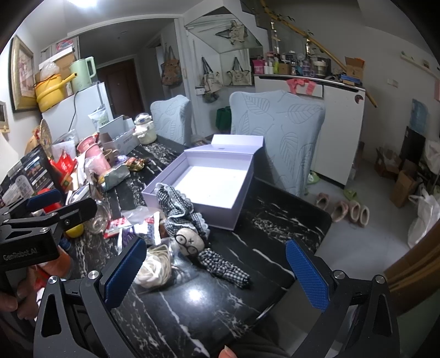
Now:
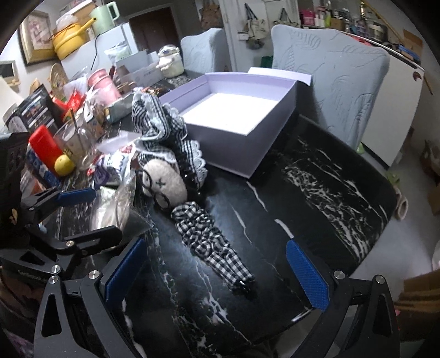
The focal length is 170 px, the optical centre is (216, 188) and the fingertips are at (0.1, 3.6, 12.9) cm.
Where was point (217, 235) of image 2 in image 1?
[226, 261]
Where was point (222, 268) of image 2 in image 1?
[234, 276]
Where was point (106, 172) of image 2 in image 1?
[138, 237]
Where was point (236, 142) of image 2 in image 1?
[224, 212]
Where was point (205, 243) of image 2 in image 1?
[221, 266]
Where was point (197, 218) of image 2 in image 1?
[213, 255]
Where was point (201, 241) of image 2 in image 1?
[219, 266]
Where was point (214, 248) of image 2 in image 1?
[227, 268]
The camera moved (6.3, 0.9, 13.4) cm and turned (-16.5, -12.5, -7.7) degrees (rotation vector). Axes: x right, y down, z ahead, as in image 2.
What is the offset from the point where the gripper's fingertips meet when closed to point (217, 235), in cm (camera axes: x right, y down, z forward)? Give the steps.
Match in image 1: (226, 261)
Lens distortion: small
Corrected for the turn = (226, 261) rotated by (16.5, 12.5, 7.7) degrees = (256, 212)
Shift in x = 256 - 217 = 39 px
Pixels from centre = 256 - 216 = 40 px
Depth = (focal length * move right - pixels from centre * move ahead) / shift = (170 * 6.3 - 40 * 13.4) / 39 = (1071 - 536) / 39 = 535 / 39 = 13.7 cm
Right of the camera = (x - centre x) * depth / focal length = (217 - 216) * 13.7 / 170 = 0.1 cm
Down from the camera = (y - centre y) * depth / focal length = (235 - 188) * 13.7 / 170 = 3.8 cm
Offset = (right, down, depth) - fingertips = (0.1, 3.8, 13.7) - (0.1, 3.6, 12.9) = (0.0, 0.2, 0.8) cm
Between the fingers? maybe
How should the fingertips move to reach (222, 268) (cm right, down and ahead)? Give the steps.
Match in image 1: (234, 276)
Lens distortion: too large to triangulate
Depth by eye ~ 11.9 cm
Right of the camera ~ 0.4 cm
Down from the camera ~ 6.1 cm
Offset = (right, down, depth) - fingertips = (0.4, 6.1, 11.9) - (0.1, 3.6, 12.9) = (0.3, 2.5, -1.0) cm
Between the fingers? no
